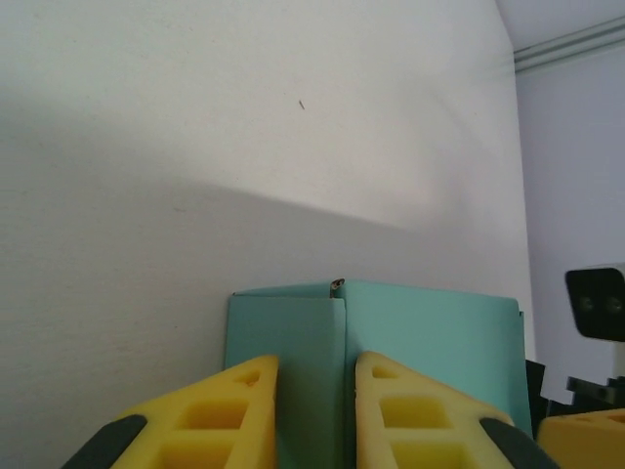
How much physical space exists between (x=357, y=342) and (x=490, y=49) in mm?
543

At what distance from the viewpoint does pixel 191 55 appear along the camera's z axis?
109 mm

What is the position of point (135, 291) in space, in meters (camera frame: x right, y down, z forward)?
(-0.041, 0.013, 0.090)

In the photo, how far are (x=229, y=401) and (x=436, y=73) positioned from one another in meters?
0.297

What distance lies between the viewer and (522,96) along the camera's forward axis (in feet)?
2.355

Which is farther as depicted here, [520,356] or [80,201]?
[520,356]

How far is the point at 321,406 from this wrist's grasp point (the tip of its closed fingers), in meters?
0.014

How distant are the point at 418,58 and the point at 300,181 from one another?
0.581ft

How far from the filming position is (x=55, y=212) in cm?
7.8

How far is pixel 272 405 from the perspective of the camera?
0.230ft

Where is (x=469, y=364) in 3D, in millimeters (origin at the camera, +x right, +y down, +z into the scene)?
(60, 49, 143)

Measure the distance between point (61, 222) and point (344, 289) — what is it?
6.2cm

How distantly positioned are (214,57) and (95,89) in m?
0.041

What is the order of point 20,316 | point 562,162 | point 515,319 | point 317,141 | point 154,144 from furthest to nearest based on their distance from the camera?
point 562,162 → point 515,319 → point 317,141 → point 154,144 → point 20,316

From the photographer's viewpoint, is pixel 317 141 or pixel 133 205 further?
pixel 317 141

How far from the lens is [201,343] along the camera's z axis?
0.341ft

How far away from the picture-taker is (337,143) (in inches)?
6.69

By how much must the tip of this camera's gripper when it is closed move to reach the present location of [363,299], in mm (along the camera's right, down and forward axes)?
(12, -19, 2)

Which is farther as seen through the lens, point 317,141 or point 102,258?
point 317,141

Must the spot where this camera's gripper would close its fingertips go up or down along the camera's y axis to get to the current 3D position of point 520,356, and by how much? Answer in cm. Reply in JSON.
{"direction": "down", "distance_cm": 2.7}

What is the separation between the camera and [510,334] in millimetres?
184

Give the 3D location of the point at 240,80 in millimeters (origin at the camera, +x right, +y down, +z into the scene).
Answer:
(-22, -50, 124)

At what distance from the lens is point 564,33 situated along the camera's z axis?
0.656m

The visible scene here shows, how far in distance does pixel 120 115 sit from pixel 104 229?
0.091 ft

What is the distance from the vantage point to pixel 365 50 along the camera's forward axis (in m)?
0.200

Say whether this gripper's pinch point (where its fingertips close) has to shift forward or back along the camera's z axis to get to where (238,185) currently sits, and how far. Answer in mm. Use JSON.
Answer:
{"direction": "forward", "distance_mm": 27}

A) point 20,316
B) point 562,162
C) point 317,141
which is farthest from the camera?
point 562,162
